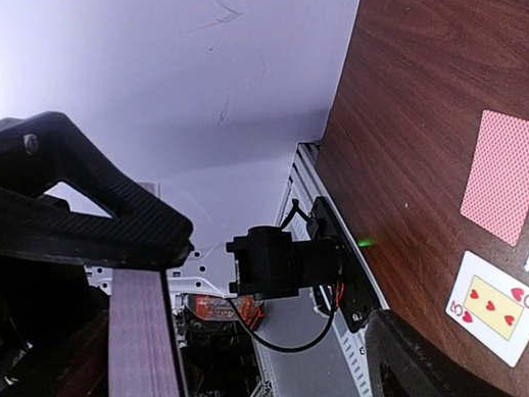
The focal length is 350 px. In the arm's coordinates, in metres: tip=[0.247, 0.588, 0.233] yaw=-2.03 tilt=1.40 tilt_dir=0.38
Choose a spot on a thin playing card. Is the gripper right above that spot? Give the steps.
Thin playing card: pixel (499, 310)
Spot straight below the gripper: right of the picture
Gap right in the picture ≈ -0.072 m
Gap up in the picture ≈ -0.037 m
Picture right, in the arm's axes = (cos(yaw), sin(yaw)) = (cos(-2.03), sin(-2.03)) = (-0.443, -0.896)
Picture up, in the arm's axes = (-sin(yaw), cos(yaw)) = (0.896, -0.443)
Move = gap right · picture right + gap up · picture up = -0.072 · (-0.443, -0.896) + (-0.037) · (0.896, -0.443) = (-0.001, 0.081) m
New position = tip + move = (0.247, 0.588) + (-0.001, 0.081) = (0.246, 0.669) m
Distance to move = √((-0.001)² + 0.081²) = 0.081 m
Lined up (within 0.02 m)? 0.081 ≥ 0.02, so no
